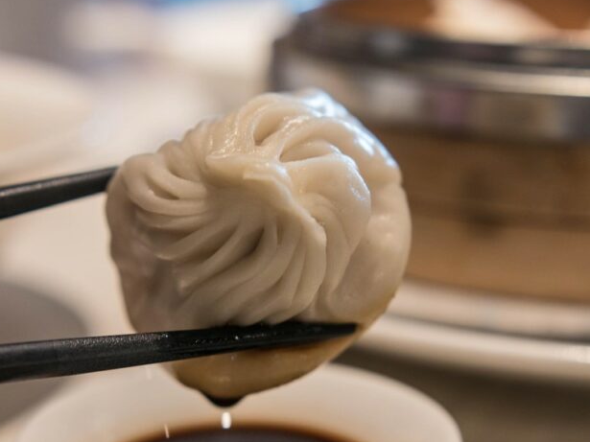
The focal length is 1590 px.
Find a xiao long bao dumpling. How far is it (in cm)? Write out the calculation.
Position in the image: (259, 232)
Edges: (127, 300), (395, 165)
Size in pixels = sqrt((395 - 127)^2 + (300 - 165)^2) = 300 px
Real size: about 5.2 cm
Depth = focal length * real size / size in pixels = 1590 * 5.2 / 300 = 27.6 cm
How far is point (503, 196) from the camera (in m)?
0.368
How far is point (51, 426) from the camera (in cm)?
30.1
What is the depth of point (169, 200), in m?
0.272
